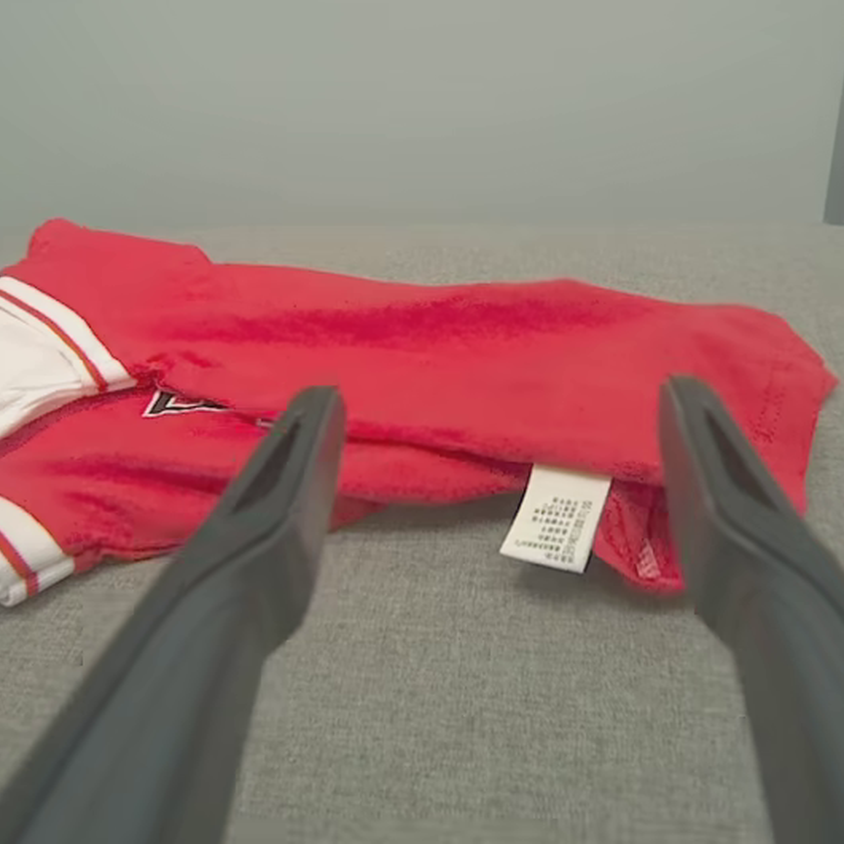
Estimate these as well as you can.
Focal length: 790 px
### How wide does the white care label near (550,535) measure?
about 2.3 centimeters

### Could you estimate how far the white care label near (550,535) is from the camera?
about 22.1 centimeters

